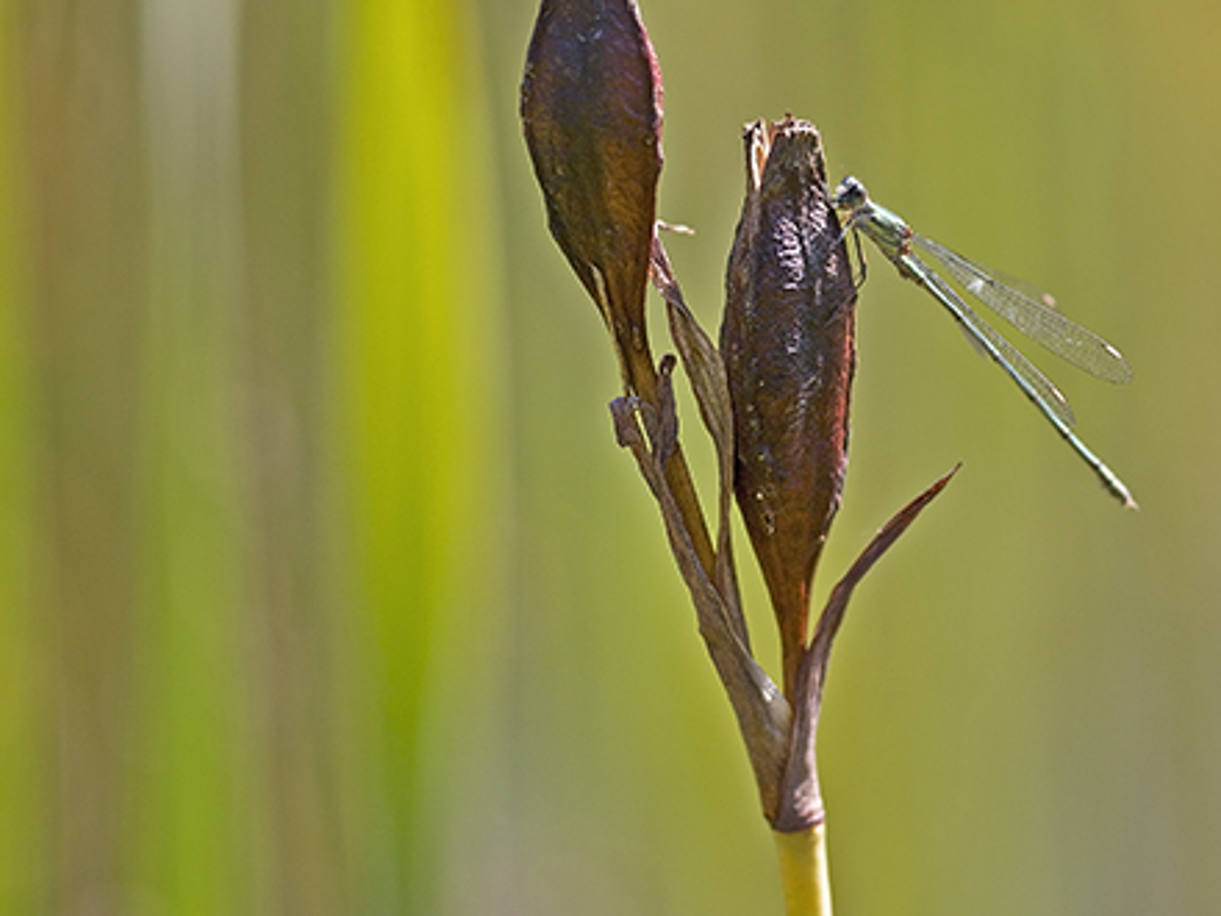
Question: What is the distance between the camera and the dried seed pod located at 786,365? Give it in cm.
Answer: 28.3cm

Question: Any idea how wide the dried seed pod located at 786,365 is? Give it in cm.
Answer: 1.1cm

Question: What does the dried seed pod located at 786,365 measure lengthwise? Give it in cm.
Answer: 4.9cm

